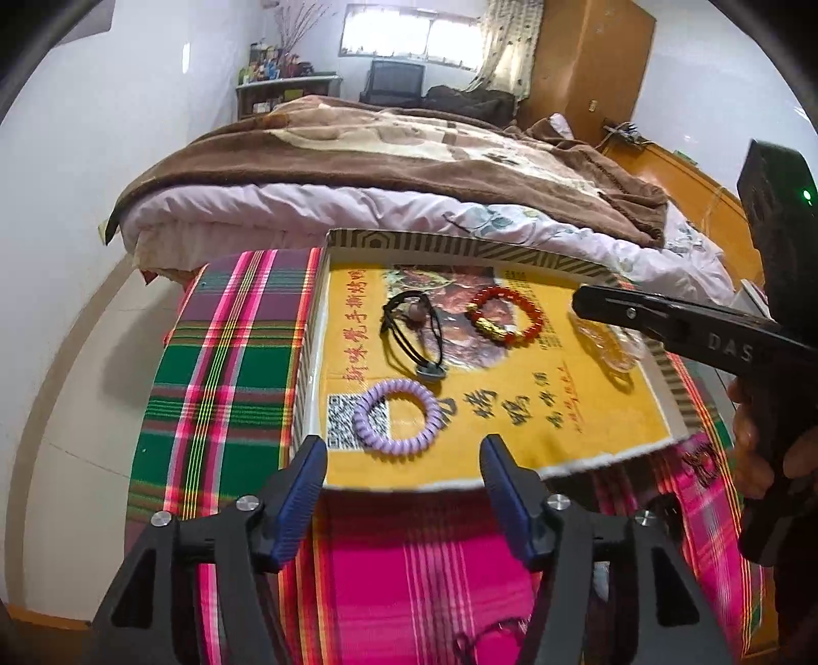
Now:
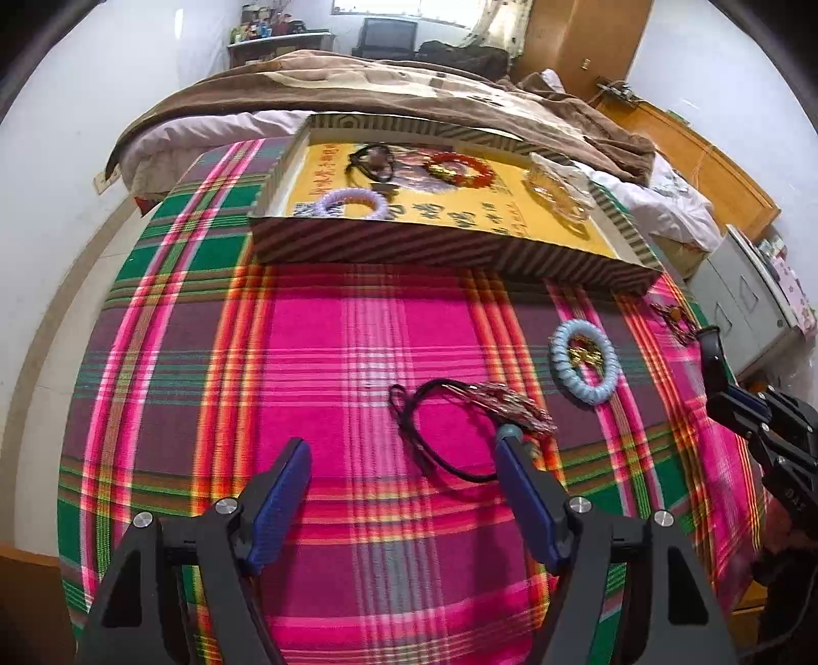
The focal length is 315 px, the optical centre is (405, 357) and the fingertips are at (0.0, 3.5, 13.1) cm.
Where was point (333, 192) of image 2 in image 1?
[372, 384]
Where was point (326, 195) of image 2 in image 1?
[365, 388]
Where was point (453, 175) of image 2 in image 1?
[504, 335]
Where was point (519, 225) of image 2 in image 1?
[571, 400]
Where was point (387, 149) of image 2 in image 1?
[427, 298]
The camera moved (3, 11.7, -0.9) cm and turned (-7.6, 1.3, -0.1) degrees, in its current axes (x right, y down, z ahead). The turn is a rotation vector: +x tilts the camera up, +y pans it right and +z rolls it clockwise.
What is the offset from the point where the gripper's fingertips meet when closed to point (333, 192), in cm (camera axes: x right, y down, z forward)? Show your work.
In image 1: (372, 384)
Lens distortion: too large to triangulate
Depth ≈ 20.8 cm
Right of the camera ≈ -5.4 cm
Down from the camera ≈ -12.4 cm
Offset = (right, down, depth) − fingertips = (-5.4, -12.4, 20.8) − (0.0, 3.5, 13.1) = (-5.4, -15.9, 7.7) cm
Is that point where the fingertips would close? no
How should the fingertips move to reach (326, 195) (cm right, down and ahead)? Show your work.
In image 1: (365, 388)
Lens distortion: too large to triangulate
Depth ≈ 20.5 cm
Right of the camera ≈ -5.8 cm
Down from the camera ≈ -12.0 cm
Offset = (right, down, depth) − fingertips = (-5.8, -12.0, 20.5) − (0.0, 3.5, 13.1) = (-5.8, -15.5, 7.4) cm
Is that point where the fingertips would close? no
